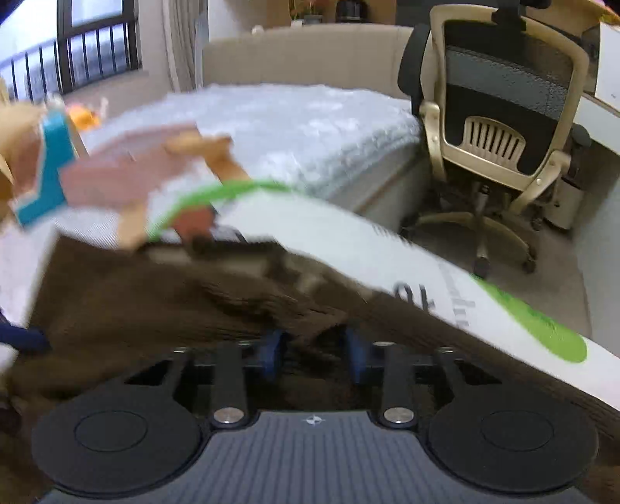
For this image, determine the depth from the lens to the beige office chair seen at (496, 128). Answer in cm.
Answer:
About 64.8 centimetres from the camera.
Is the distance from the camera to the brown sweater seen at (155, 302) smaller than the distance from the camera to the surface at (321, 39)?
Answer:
Yes.
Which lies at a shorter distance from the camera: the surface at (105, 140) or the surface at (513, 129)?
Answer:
The closer one is the surface at (513, 129).
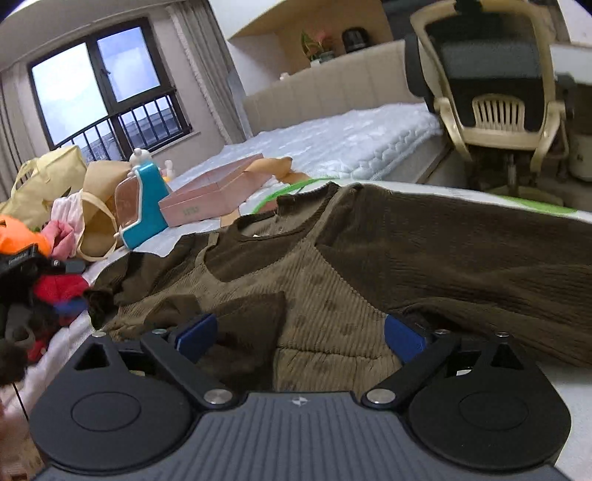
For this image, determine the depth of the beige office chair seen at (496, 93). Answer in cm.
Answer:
About 61.5 centimetres from the camera.
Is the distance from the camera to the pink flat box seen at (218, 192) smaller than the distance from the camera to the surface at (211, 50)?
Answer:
Yes.
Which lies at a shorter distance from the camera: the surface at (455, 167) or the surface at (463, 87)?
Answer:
The closer one is the surface at (463, 87).
